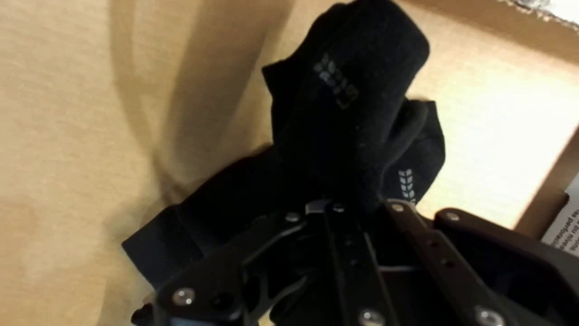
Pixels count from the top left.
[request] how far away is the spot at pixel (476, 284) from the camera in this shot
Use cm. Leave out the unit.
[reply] 7.8
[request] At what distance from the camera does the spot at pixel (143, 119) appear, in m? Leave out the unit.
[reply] 0.204
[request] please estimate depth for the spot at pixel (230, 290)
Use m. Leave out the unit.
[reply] 0.087
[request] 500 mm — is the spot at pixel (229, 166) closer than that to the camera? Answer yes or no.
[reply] yes
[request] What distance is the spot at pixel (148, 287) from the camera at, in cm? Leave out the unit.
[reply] 24.8
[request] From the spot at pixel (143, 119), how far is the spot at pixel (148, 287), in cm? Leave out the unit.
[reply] 12.9
